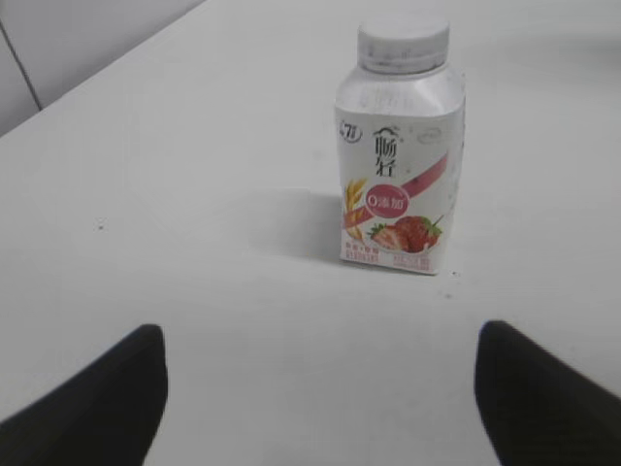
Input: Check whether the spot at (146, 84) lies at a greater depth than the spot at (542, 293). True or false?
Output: True.
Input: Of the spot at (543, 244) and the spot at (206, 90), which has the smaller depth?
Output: spot at (543, 244)
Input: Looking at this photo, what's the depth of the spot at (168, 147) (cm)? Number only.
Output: 38.8
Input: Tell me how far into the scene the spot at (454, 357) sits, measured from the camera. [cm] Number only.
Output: 21.2
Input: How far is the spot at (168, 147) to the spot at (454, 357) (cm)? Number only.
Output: 27.8
